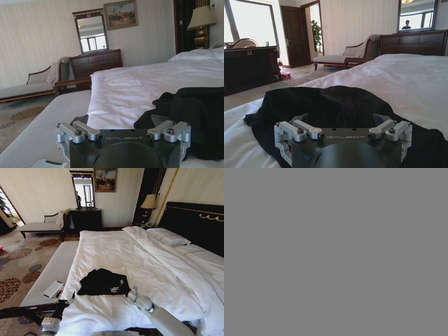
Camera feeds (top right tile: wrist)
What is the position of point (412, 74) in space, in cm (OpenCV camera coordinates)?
(40.3, -5.4, 70.3)

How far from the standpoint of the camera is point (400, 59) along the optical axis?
3.792 feet

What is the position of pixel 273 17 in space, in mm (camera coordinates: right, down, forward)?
(-1993, -2226, 4490)

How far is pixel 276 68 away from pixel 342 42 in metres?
2.08

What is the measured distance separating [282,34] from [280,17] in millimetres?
500

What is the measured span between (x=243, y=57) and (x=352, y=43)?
107.57 inches

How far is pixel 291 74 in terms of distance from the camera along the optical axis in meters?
3.79

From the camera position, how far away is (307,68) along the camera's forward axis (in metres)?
4.55

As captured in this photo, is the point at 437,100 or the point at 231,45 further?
the point at 231,45

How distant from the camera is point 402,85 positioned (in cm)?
56.0

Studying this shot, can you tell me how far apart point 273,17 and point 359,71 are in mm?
4705

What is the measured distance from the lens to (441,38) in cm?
235.5

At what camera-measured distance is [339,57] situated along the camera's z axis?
372.8 centimetres

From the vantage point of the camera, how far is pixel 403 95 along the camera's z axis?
18.39 inches

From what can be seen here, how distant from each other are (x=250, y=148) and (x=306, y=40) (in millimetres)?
5152

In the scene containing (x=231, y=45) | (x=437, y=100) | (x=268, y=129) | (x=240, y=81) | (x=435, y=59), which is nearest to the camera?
(x=268, y=129)

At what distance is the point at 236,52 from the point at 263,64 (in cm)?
60.8

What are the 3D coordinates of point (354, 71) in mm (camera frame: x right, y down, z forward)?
(133, -90, 911)

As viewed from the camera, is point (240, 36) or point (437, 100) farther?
point (240, 36)

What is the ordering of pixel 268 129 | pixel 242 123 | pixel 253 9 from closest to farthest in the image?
1. pixel 268 129
2. pixel 242 123
3. pixel 253 9

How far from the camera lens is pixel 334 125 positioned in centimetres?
30.8

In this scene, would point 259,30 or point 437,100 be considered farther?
point 259,30

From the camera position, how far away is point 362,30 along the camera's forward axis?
367.4 cm
